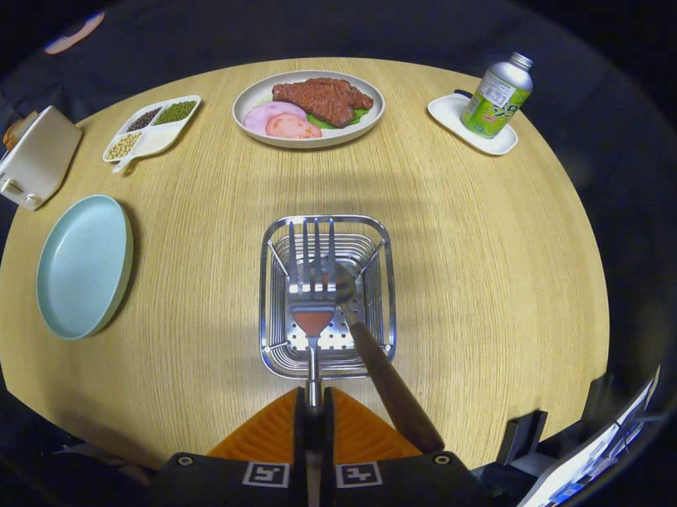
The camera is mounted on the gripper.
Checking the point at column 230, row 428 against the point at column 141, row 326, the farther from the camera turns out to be the point at column 141, row 326.
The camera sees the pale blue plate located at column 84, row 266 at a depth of 23.8 cm.
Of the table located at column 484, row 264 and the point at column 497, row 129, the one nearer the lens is the table located at column 484, row 264.
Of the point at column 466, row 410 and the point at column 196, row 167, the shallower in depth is the point at column 466, row 410.
